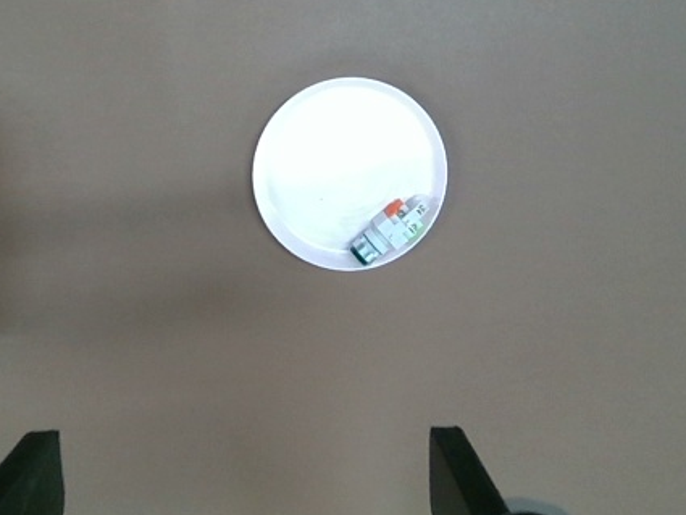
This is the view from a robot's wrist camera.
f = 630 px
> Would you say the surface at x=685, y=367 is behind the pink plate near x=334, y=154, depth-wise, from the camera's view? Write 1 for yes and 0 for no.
1
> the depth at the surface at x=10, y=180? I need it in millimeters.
Close to 584 mm.
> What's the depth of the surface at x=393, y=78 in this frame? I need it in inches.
Somewhere near 23.2 in.
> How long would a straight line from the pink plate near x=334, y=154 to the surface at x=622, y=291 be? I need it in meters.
Roughly 0.325 m in a straight line.
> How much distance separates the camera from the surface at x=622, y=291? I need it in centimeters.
66.1 cm, roughly.
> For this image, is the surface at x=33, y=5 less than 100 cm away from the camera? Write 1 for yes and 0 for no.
1
